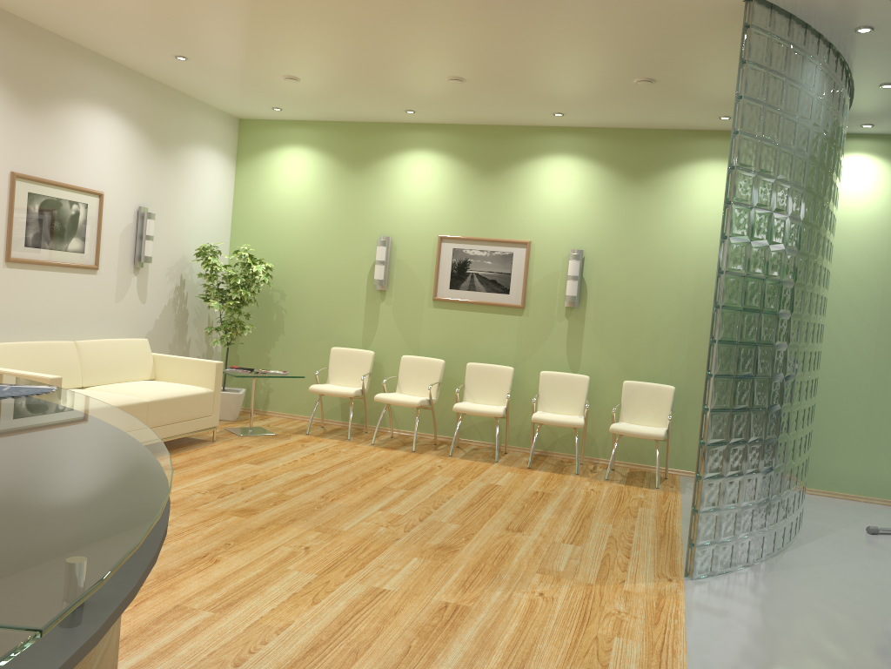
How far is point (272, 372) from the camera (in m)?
7.718
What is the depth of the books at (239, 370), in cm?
764.0
